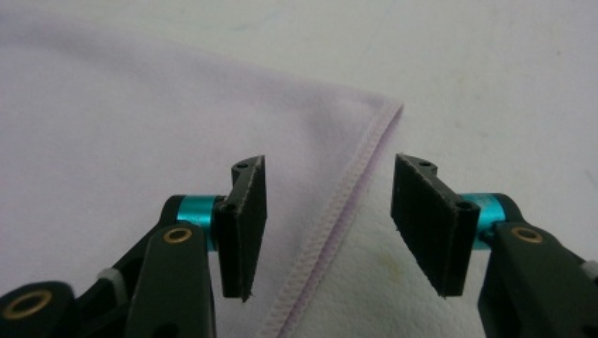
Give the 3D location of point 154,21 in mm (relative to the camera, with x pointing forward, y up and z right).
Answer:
(228, 110, -108)

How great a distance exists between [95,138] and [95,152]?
11 mm

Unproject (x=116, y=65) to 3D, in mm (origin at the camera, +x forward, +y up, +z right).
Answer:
(203, 69, -122)

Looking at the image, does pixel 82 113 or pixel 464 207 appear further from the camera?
pixel 82 113

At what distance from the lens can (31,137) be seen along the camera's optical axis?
0.174 metres

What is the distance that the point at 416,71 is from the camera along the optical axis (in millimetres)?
165

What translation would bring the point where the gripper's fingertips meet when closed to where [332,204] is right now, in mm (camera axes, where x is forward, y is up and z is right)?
(15, -9, 5)

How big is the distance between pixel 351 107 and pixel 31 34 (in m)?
0.265

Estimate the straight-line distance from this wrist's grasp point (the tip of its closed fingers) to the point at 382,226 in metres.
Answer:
0.030

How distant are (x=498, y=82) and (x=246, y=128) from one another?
130 mm

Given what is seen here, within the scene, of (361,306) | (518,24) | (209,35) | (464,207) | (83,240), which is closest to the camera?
(464,207)

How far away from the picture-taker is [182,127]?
0.536 feet

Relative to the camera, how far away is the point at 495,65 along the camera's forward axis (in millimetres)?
160

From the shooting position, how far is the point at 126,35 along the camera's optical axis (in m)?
0.222

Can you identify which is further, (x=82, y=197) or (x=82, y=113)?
(x=82, y=113)

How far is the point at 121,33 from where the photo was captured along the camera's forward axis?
226mm

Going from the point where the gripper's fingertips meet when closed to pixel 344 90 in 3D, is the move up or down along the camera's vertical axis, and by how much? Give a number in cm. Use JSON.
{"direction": "up", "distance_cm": 4.8}

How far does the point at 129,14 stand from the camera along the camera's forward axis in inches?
9.44

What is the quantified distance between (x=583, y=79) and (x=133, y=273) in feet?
0.666

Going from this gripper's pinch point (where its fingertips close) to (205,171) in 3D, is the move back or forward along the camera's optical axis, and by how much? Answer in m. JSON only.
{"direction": "forward", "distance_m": 0.033}

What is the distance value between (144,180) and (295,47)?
0.382 ft

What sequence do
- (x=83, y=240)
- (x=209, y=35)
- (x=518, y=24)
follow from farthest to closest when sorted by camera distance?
(x=209, y=35), (x=518, y=24), (x=83, y=240)

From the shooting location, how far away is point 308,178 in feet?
0.447

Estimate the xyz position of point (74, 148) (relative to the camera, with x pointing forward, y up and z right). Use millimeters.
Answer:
(165, 11, -122)

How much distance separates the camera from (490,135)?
0.137 meters

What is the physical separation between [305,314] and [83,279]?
0.084 m

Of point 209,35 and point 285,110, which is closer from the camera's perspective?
point 285,110
